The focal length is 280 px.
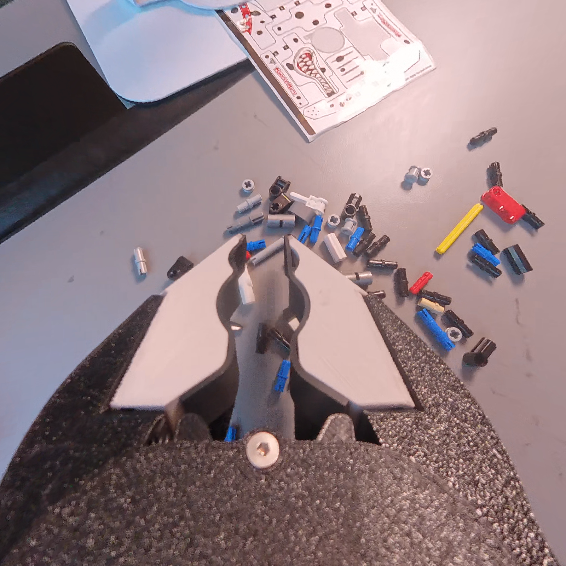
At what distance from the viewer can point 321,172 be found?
0.587 ft

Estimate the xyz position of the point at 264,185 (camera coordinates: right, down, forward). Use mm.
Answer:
(-12, -63, 177)

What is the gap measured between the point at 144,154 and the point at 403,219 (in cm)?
17.0

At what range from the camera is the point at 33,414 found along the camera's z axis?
0.492 ft

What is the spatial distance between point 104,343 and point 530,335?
20.0 cm

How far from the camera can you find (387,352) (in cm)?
7.9

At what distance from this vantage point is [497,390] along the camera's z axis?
0.155 m

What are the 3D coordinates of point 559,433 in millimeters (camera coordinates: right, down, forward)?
(136, 74, 151)

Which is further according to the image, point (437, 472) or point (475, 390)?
point (475, 390)

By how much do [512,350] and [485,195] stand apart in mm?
88

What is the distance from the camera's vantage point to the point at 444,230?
6.76 inches

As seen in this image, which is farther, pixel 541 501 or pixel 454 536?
pixel 541 501

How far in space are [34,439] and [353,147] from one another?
0.198 meters

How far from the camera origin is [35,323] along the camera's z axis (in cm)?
15.9

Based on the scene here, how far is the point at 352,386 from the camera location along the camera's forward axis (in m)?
0.070

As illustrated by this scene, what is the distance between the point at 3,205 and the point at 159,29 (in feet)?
0.539

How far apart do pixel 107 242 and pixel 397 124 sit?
20.0cm

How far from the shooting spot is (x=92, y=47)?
192mm

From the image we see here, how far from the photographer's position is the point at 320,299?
0.095 metres

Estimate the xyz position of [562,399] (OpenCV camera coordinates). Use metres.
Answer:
(0.141, 0.058, 0.155)
